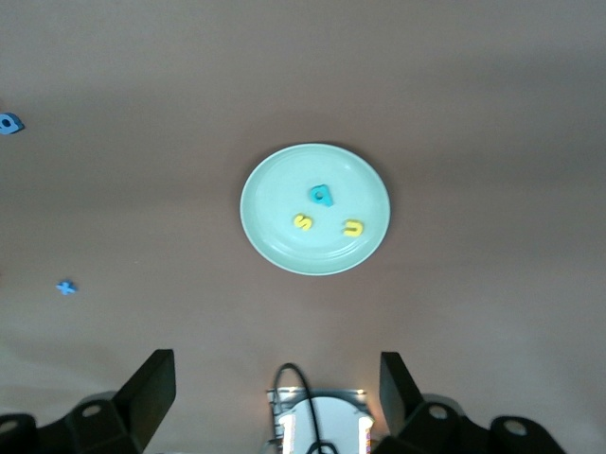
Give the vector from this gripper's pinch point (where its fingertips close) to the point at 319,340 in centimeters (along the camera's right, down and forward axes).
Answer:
(3.6, 13.7, 48.2)

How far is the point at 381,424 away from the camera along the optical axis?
0.762 meters

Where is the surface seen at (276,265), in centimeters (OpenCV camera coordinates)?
(-4.5, 5.7, 56.8)

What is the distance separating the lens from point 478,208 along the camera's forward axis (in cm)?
48.9

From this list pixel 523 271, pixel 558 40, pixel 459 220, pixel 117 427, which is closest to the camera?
pixel 117 427

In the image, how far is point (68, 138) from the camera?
48.5cm

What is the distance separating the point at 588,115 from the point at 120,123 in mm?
566

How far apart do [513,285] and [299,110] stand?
1.340 ft

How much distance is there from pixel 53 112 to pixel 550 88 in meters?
0.602

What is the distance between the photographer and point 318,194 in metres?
0.495

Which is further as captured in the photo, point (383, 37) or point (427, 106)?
point (427, 106)

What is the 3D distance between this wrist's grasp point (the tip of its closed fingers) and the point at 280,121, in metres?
0.346

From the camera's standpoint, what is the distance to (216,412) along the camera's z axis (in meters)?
0.786

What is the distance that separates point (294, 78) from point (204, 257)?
30.2cm

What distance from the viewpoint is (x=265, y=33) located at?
40.2 centimetres

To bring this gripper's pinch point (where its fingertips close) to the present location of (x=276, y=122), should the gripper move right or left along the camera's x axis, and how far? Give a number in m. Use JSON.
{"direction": "left", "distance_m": 0.024}

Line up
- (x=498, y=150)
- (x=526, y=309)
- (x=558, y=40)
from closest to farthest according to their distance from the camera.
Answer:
(x=558, y=40), (x=498, y=150), (x=526, y=309)

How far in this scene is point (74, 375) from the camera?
2.484 ft

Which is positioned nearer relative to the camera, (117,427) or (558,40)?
(117,427)

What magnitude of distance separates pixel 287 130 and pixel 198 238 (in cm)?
21.9

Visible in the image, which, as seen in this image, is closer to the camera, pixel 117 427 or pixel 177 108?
pixel 117 427

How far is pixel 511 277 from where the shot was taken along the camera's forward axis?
54.2 centimetres

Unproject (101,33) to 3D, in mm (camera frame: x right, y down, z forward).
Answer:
(-233, -223, 415)

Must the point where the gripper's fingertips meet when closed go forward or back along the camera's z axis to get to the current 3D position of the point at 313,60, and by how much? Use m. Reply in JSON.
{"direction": "forward", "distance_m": 0.248}

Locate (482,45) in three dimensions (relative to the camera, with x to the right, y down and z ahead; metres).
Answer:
(0.191, -0.197, 0.391)

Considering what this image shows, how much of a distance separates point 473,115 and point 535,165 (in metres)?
0.106

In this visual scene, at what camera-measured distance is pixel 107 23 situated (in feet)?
1.340
